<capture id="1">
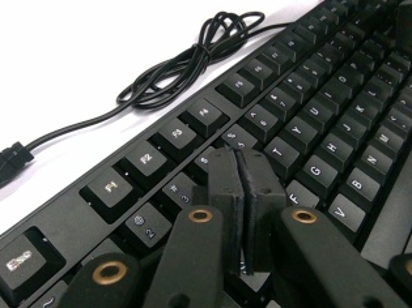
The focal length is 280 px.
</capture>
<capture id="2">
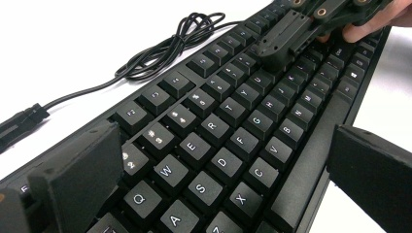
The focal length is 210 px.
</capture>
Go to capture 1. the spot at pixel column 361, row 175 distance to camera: 135mm.
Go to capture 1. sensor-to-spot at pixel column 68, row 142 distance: 147mm.
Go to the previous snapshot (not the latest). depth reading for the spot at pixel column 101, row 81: 173mm.
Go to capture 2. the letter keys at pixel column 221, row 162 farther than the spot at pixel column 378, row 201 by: 51mm.
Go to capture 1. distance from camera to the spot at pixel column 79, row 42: 191mm.
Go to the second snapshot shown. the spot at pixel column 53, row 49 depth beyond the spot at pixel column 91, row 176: 108mm.
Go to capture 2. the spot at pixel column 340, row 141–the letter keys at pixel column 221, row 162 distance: 58mm.
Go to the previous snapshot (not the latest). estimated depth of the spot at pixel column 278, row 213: 74mm.
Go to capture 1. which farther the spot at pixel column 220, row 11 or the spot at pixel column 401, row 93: The spot at pixel column 220, row 11.
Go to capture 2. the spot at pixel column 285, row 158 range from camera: 125mm.
